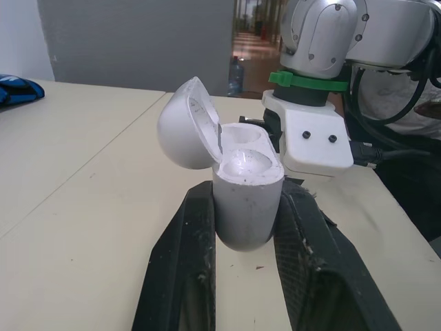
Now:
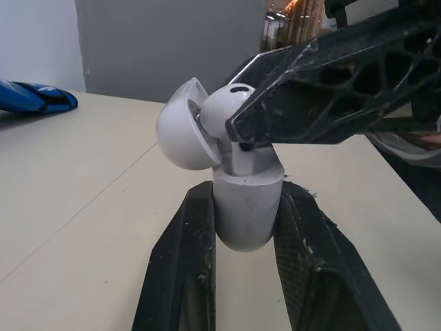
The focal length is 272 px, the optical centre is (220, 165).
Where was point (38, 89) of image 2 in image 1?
[0, 80]
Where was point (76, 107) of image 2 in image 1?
[42, 96]
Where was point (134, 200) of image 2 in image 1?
[99, 186]
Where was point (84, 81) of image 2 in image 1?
[51, 68]
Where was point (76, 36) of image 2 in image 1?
[38, 21]
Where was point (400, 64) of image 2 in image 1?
moved
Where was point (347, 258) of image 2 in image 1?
on the gripper
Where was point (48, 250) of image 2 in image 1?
[10, 240]
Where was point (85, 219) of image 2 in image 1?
[48, 208]
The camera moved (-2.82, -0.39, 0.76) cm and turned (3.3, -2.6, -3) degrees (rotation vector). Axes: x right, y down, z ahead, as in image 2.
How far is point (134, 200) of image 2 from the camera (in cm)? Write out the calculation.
Match in image 1: (99, 186)
Lens distortion: small
Without the rotation = (99, 186) rotated by (-3.3, 2.6, 3) degrees = (112, 195)
Parallax in x = 112 − 134 = -22 px
Pixels from centre = 112 − 220 = -108 px
Depth = (focal length × move right − pixels from centre × move ahead) / parallax = (272 × (-2.82) − (-108) × 0.76) / (-22) = (-767.04 − (-82.08)) / (-22) = -684.96 / (-22) = 31.1 cm
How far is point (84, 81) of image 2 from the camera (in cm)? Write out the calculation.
Match in image 1: (51, 68)
Lens distortion: small
Without the rotation = (51, 68) rotated by (-3.3, 2.6, 3) degrees = (75, 80)
Parallax in x = 75 − 84 = -9 px, too small to triangulate
Depth ≈ 79.7 cm
